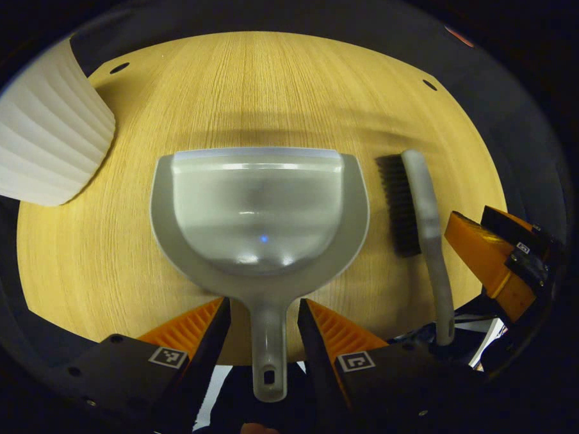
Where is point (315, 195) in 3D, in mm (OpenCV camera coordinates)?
(21, -19, 159)

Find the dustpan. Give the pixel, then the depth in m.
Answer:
(259,212), 0.152 m

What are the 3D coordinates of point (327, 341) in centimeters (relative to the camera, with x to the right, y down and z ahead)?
(2.2, 7.0, 8.4)

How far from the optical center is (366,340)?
0.273ft

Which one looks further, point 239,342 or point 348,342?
point 239,342

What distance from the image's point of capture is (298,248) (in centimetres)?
15.2

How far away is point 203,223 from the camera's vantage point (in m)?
0.143

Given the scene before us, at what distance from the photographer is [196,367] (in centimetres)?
5.6

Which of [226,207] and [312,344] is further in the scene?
[226,207]

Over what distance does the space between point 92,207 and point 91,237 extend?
0.109 ft

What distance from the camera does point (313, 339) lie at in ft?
0.300

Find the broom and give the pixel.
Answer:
(417, 212)

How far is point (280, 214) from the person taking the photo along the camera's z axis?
154mm

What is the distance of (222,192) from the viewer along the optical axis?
5.80 inches

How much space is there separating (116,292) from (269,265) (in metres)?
0.145

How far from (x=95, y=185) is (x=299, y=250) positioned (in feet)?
0.687

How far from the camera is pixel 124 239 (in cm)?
13.2

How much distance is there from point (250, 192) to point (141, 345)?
133mm
